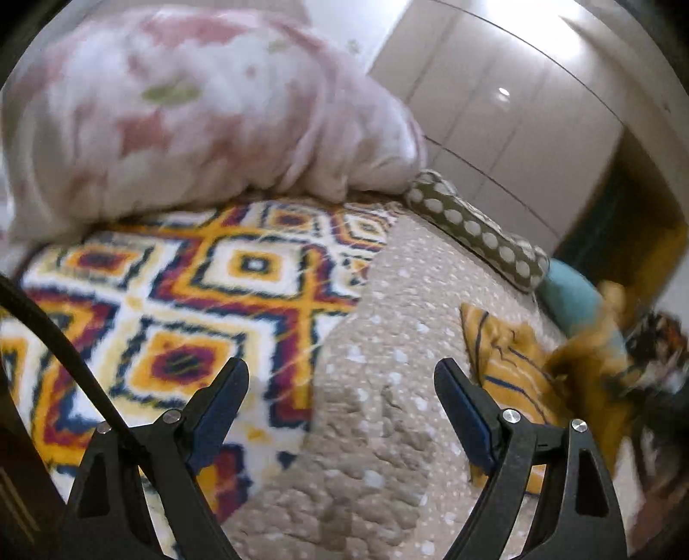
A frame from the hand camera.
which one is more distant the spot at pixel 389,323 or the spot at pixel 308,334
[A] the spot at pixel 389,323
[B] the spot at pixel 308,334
A

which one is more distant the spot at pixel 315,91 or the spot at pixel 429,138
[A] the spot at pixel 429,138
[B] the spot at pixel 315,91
A

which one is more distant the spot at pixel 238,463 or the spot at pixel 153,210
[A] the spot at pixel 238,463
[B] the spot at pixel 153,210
B

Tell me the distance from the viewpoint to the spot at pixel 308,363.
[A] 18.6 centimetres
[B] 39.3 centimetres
A

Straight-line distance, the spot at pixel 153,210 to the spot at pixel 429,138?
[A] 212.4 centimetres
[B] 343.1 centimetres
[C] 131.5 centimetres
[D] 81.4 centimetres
A

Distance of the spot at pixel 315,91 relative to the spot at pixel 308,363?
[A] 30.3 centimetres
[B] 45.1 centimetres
A

